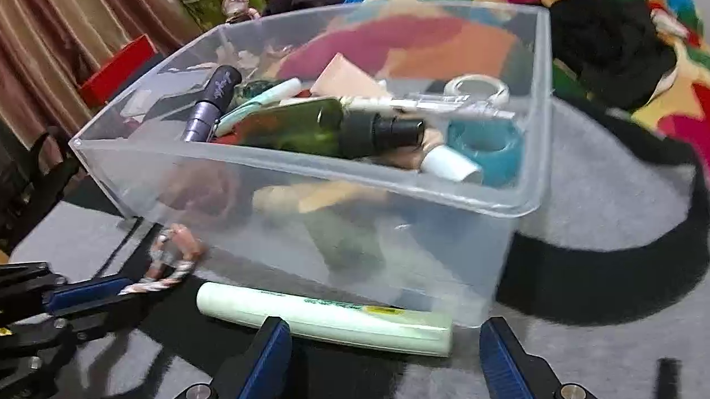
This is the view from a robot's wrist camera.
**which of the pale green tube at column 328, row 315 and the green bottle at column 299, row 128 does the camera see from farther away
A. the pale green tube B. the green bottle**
B

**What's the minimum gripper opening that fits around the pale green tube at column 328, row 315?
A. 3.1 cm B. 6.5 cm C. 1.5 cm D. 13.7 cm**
C

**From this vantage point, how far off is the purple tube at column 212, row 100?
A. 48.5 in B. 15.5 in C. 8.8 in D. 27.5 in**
C

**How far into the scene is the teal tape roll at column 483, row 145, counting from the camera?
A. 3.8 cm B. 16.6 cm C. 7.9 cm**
B

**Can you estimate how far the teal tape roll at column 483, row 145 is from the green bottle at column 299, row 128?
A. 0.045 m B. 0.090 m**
B

